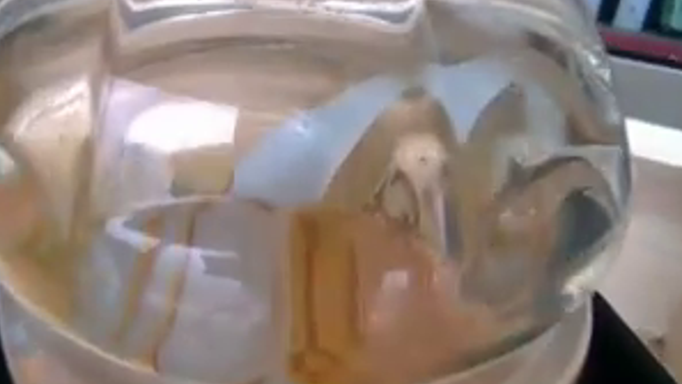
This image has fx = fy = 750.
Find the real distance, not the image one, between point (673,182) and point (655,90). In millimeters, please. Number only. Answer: 83
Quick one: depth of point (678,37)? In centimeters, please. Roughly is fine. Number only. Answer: 174
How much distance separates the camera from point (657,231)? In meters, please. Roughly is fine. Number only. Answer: 0.52
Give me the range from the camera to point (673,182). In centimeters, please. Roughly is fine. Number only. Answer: 51
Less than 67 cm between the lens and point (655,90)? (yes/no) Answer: Yes.
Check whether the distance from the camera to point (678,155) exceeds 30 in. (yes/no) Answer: No.
